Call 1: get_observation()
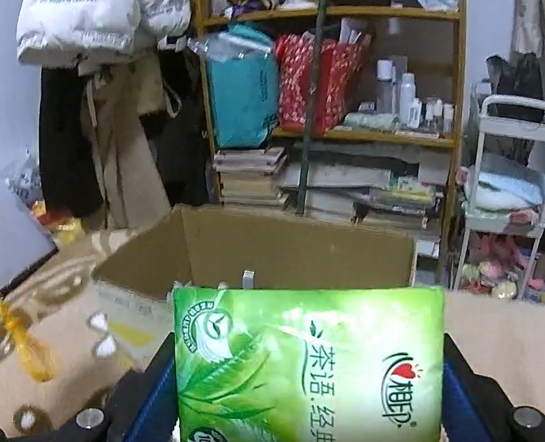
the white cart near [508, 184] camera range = 78.6 centimeters
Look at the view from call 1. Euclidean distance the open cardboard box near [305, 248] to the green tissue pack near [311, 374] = 28.3 centimeters
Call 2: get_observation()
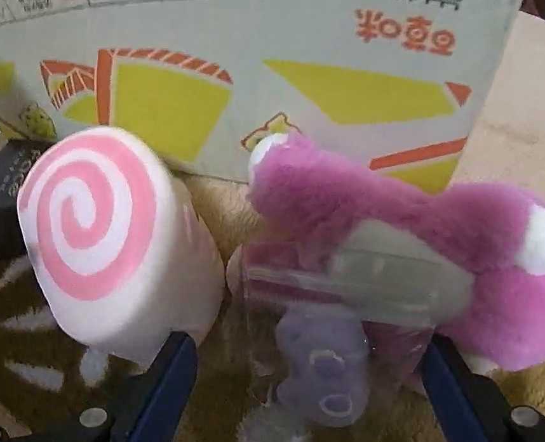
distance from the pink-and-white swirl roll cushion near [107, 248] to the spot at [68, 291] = 1.7 centimeters
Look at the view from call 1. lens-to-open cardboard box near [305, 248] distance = 37.1 centimeters
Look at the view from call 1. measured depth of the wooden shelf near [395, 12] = 79.9 centimeters
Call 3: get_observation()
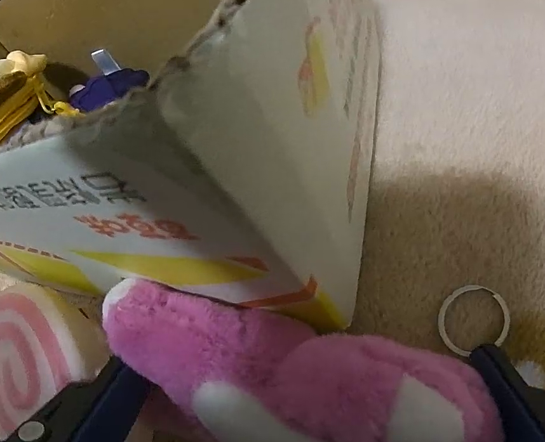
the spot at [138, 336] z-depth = 9.7 centimeters
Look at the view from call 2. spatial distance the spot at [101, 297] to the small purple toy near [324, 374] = 6.5 centimeters
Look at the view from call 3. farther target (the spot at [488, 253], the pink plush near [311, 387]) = The spot at [488, 253]
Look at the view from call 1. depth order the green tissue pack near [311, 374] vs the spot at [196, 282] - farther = The spot at [196, 282]
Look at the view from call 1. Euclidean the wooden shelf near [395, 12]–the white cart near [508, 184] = 48.6 centimeters
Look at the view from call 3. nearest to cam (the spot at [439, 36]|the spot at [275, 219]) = The spot at [275, 219]
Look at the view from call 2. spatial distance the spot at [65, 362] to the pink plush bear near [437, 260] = 14.9 centimeters
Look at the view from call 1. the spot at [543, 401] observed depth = 25.8 centimeters
